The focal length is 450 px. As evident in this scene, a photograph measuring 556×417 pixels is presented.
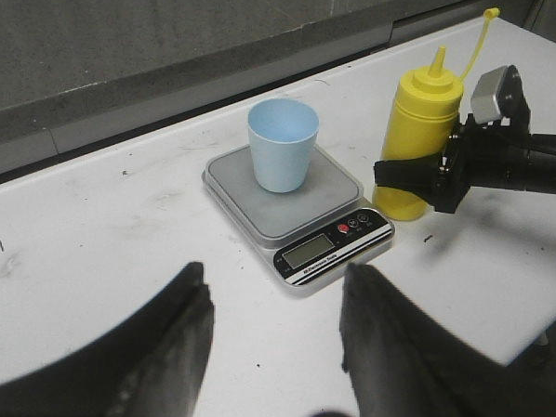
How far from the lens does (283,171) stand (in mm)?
470

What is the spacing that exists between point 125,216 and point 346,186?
0.834 ft

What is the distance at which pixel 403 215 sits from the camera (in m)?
0.525

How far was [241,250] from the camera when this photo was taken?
494mm

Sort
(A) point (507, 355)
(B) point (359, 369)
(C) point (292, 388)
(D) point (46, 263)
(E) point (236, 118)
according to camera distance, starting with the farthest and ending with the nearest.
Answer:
(E) point (236, 118) > (D) point (46, 263) > (A) point (507, 355) > (C) point (292, 388) > (B) point (359, 369)

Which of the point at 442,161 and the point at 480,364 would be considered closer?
the point at 480,364

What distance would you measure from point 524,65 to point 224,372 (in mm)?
746

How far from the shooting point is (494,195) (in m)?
0.569

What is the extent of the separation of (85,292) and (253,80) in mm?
392

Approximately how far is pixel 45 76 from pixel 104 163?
0.121 metres

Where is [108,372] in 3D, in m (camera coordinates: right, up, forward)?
(-0.025, -0.025, 0.070)

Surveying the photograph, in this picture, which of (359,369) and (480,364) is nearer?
(480,364)

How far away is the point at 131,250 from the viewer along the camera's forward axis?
49.1 cm

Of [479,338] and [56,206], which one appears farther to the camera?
[56,206]

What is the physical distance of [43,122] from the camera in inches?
21.06

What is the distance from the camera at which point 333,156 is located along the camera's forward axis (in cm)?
61.1

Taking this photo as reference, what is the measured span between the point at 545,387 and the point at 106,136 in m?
0.611

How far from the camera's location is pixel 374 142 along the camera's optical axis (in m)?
0.636

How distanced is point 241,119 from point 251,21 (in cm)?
13.5

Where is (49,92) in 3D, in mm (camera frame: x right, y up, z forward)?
(-262, 134, 526)

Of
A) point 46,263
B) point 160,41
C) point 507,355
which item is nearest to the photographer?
point 507,355

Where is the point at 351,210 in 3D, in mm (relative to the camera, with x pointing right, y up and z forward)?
(83, -2, 511)

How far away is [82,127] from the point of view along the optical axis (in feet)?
1.884
